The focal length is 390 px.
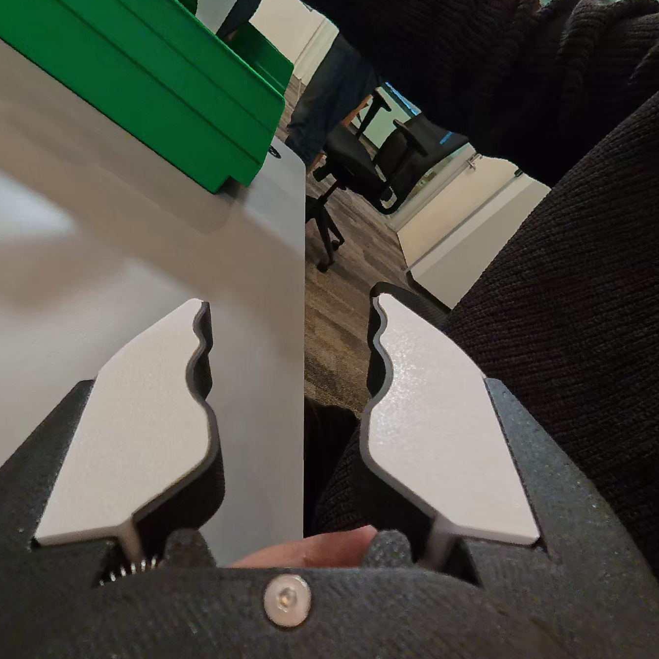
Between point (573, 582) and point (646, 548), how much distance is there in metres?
0.18

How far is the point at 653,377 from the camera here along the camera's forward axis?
0.686ft

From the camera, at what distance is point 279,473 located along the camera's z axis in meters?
0.21

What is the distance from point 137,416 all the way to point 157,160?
0.994 ft

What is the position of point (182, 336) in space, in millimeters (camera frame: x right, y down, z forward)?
(-40, 2, 102)

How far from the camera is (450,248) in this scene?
313.1cm

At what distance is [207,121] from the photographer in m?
0.30

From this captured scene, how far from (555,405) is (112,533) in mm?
235

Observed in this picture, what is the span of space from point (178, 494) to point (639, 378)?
0.762 ft

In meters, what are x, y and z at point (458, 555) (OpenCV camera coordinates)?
(0.019, 0.035, 0.063)

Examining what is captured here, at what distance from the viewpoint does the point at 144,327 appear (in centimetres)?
20.1

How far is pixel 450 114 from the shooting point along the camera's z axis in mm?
422

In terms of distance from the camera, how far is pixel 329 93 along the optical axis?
1445mm

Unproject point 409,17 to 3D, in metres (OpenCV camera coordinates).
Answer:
(0.069, -0.283, 0.368)

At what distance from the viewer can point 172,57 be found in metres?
0.27

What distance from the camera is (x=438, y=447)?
77mm
